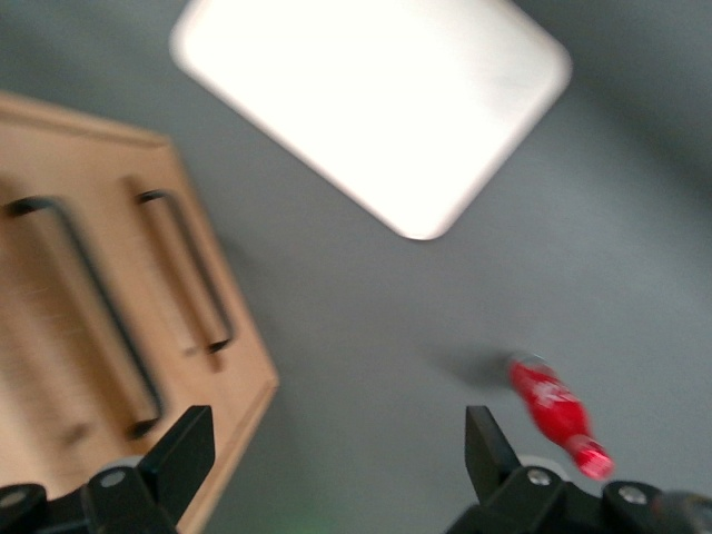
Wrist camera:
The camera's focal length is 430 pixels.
Checking: how far is pixel x=386, y=76 from pixel x=328, y=503, in mm? No need to be exact.
Approx. 586mm.
How far do you reckon pixel x=147, y=441 is from pixel x=279, y=121, in mm? No need to be exact.
Approx. 371mm.
Would you say pixel x=131, y=335 lies more than 200mm from where the camera is? Return a boolean.
True
Quick one: depth of pixel x=506, y=55, in mm? No need to be exact.
Approx. 489mm.
Give the depth of pixel x=279, y=121 relative to the camera. Use mm. No need to be exact.
Approx. 516mm.
How much distance separates the camera from pixel x=596, y=264, in mm? No need to be exact.
Approx. 533mm.
